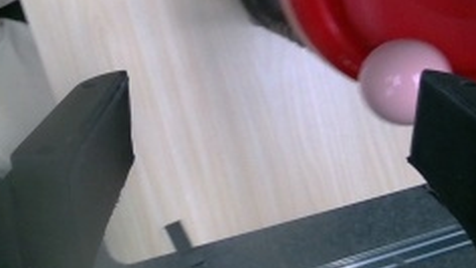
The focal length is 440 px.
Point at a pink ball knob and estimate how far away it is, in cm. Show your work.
Location: (394, 77)
Edges: (374, 111), (424, 42)
Apparent size = √((424 − 374)² + (111 − 42)²) = 85 px
Real size ≈ 3.1 cm
Distance from the camera = focal length × real size / apparent size = 440 × 3.1 / 85 = 16.0 cm
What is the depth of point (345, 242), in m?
1.331
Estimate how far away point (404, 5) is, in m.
0.167
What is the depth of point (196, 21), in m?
0.480
